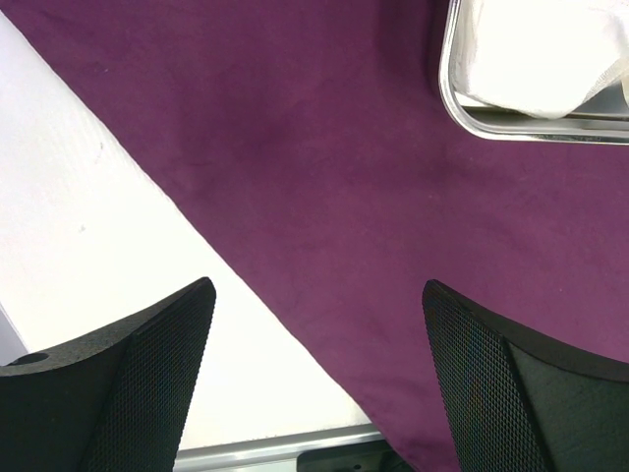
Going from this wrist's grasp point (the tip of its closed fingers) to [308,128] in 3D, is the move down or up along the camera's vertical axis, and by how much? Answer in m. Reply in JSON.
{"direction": "up", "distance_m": 0.079}

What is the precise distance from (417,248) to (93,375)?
0.195 metres

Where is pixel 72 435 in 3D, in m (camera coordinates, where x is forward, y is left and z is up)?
(0.066, 0.043, -0.034)

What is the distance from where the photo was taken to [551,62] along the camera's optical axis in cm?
16.0

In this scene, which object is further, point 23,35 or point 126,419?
point 23,35

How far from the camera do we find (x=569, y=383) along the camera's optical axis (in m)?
0.064

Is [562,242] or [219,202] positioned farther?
[562,242]

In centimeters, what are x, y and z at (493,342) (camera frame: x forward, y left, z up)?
(9.2, -4.2, -2.5)

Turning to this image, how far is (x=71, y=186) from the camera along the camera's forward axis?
8.37 inches

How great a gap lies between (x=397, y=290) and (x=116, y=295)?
18.2cm

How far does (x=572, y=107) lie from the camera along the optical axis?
17.7 centimetres

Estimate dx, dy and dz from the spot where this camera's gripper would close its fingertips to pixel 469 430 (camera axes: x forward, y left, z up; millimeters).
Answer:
(-43, -42, -33)

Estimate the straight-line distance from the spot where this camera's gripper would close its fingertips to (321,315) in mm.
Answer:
109

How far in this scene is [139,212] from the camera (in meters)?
0.221

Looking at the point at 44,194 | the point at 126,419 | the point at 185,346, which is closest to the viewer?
the point at 126,419

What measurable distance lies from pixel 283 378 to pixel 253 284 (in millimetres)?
85

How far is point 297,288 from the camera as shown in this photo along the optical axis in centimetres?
24.4

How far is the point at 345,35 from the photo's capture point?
185 mm

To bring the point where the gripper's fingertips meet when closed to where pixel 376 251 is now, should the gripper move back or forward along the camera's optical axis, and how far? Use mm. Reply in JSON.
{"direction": "forward", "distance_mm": 87}

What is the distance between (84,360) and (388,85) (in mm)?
178

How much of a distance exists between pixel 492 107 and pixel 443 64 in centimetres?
4.9

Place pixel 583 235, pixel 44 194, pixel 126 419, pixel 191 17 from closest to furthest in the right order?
pixel 126 419 < pixel 191 17 < pixel 44 194 < pixel 583 235

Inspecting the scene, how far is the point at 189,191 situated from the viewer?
21.4cm

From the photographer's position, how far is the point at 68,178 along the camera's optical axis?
210 millimetres

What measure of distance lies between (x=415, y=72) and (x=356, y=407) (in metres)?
0.242

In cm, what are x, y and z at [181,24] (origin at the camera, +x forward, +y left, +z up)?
(17.9, 6.6, 10.1)

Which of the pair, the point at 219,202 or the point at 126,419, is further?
the point at 219,202
